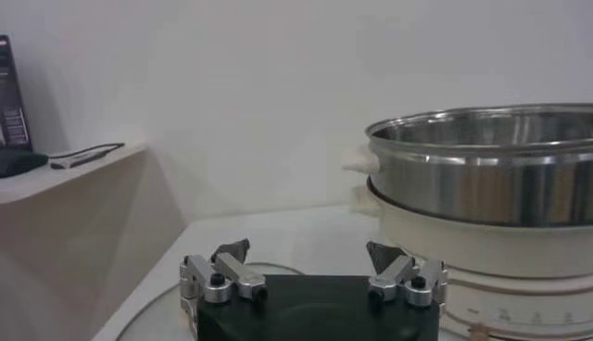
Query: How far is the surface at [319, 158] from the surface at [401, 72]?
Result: Roughly 10.0 in in a straight line.
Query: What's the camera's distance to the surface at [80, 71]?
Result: Around 26.2 in.
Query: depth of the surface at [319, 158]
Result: Roughly 27.6 in from the viewpoint.
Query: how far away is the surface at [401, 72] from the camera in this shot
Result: It's roughly 25.2 in from the lens.
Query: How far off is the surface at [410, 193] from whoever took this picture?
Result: Depth: 12.7 in.
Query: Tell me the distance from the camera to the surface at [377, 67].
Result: It's roughly 25.2 in from the lens.
